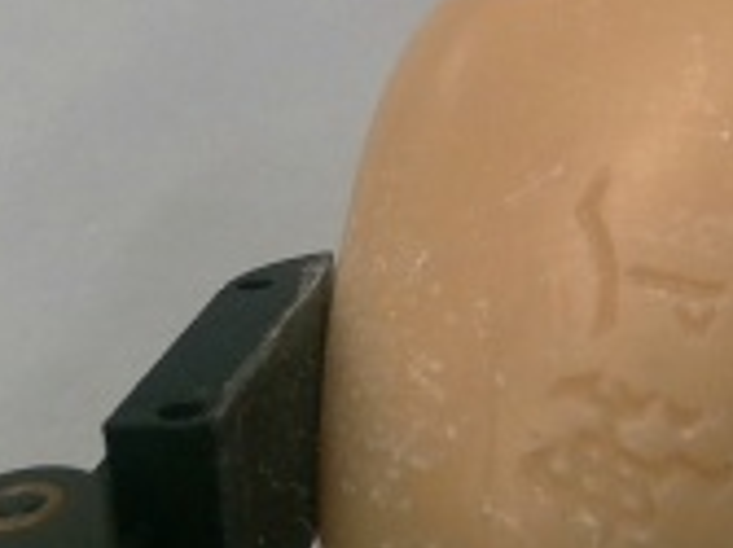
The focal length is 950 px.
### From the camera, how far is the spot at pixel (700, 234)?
Looks like 7.8 centimetres.

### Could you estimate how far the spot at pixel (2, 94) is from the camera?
The camera is 17.8 centimetres from the spot at pixel (2, 94).

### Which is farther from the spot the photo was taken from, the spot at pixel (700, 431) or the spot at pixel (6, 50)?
The spot at pixel (6, 50) is the more distant one.

